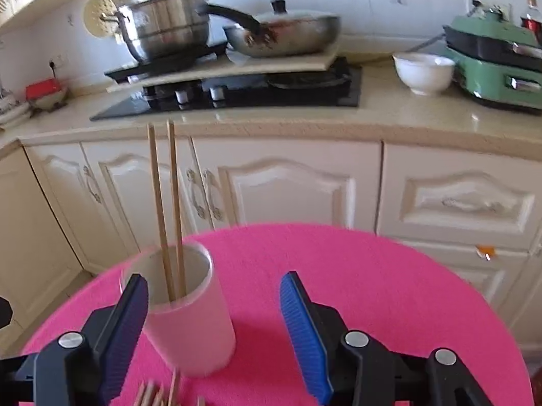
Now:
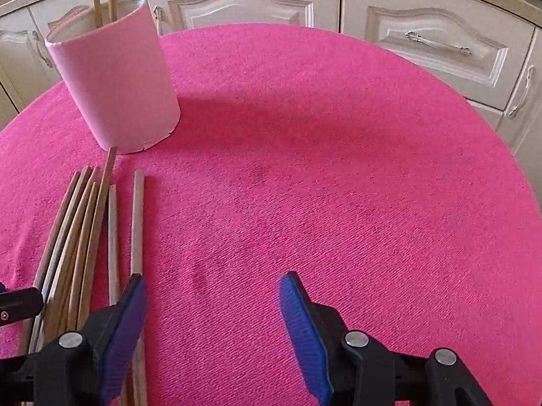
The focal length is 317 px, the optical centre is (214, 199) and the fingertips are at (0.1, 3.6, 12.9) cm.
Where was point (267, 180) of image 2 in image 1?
out of view
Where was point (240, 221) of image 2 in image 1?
out of view
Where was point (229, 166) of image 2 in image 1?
[274, 400]
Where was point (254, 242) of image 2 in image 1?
out of view
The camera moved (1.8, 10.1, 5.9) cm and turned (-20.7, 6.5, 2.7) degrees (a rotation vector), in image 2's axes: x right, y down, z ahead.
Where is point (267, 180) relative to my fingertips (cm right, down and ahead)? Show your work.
In image 1: out of view, so can't triangulate
Depth ≈ 20.5 cm
Right of the camera = (x - centre x) × depth / focal length = (267 - 214) × 20.5 / 317 = 3.4 cm
Down from the camera = (y - centre y) × depth / focal length = (180 - 199) × 20.5 / 317 = -1.2 cm
Offset = (right, down, depth) - fingertips = (3.4, -1.2, 20.5) - (0.1, 3.6, 12.9) = (3.3, -4.8, 7.6) cm
Is that point where the fingertips would close? no
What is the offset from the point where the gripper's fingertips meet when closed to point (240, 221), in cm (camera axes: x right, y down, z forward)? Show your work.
In image 1: out of view, so can't triangulate
Depth ≈ 18.9 cm
Right of the camera = (x - centre x) × depth / focal length = (240 - 214) × 18.9 / 317 = 1.6 cm
Down from the camera = (y - centre y) × depth / focal length = (221 - 199) × 18.9 / 317 = 1.3 cm
Offset = (right, down, depth) - fingertips = (1.6, 1.3, 18.9) - (0.1, 3.6, 12.9) = (1.5, -2.3, 6.0) cm
Is that point where the fingertips would close? no
